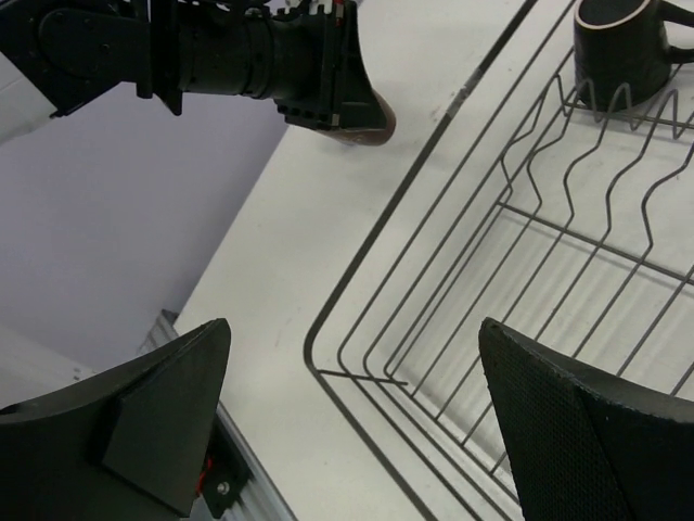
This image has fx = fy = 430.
Which sideways direction, as seen in the image, moves the gripper away from the rack at pixel (555, 233)? Format: JSON
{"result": "left"}
Is the straight-line distance from the robot's fingertips to the black mug at pixel (622, 48) at most 17 inches? Format: JSON
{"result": true}
